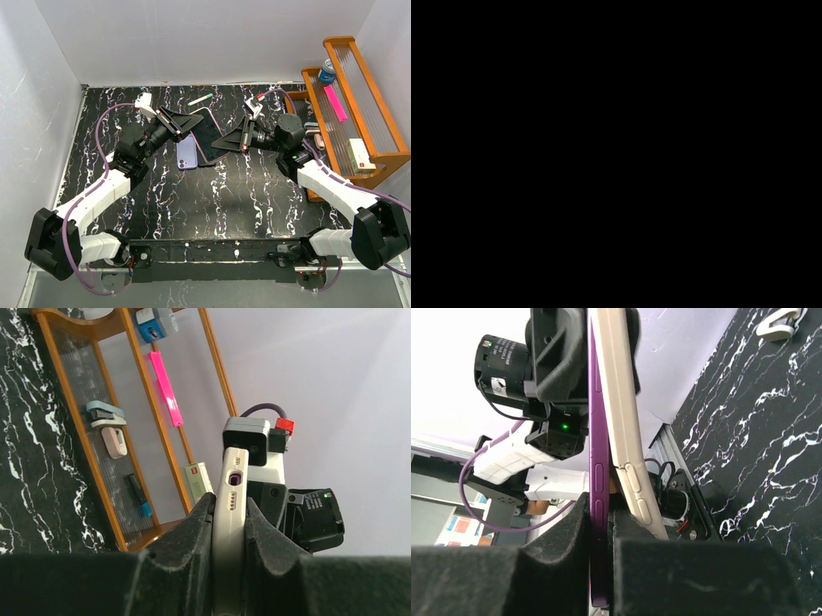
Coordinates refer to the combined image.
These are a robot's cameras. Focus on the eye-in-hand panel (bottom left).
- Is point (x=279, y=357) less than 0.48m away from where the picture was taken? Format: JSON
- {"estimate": false}
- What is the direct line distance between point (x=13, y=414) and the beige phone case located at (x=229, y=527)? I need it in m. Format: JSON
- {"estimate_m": 0.463}
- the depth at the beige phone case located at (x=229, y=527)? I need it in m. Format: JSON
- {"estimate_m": 0.106}
